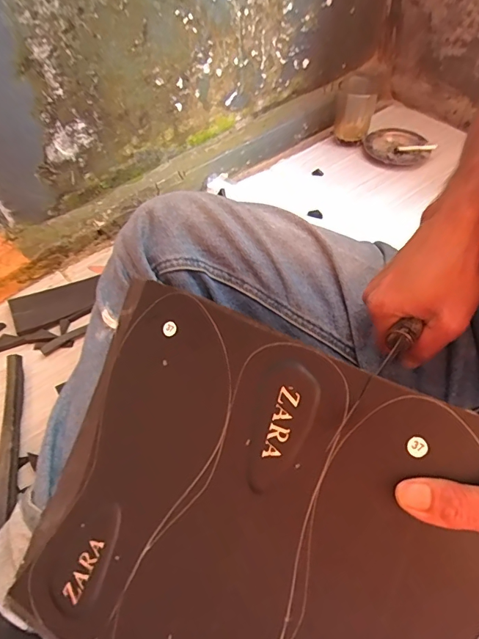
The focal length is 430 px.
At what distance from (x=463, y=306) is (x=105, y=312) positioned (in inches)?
11.53

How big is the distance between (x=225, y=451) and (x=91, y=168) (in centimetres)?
50.4

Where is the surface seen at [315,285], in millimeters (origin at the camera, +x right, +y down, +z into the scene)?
(68, -30, 385)

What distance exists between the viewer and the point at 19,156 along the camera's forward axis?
22.09 inches

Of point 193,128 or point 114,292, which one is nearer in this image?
point 114,292

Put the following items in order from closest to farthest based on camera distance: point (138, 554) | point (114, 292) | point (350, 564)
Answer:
point (350, 564) → point (138, 554) → point (114, 292)

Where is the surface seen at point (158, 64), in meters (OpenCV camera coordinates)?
(-0.111, -0.351, 0.599)

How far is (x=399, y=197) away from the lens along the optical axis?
0.712 m

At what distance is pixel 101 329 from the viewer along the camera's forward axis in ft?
1.280

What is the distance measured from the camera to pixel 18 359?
1.674 ft

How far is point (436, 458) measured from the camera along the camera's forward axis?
9.06 inches

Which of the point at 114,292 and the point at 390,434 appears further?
the point at 114,292

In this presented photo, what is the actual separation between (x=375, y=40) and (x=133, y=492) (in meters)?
0.936

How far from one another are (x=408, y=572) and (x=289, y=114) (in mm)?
799

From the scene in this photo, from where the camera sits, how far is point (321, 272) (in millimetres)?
387

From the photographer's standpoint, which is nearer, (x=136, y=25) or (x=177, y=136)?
(x=136, y=25)

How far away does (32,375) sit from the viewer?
0.518m

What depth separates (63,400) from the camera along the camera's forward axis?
40.1cm

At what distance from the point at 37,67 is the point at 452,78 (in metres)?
0.714

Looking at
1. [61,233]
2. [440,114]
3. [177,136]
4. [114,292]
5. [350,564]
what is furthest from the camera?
[440,114]

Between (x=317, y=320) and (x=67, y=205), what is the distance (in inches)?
17.58

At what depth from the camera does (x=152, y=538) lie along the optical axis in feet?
0.933

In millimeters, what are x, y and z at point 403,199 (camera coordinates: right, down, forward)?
(272, -198, 707)
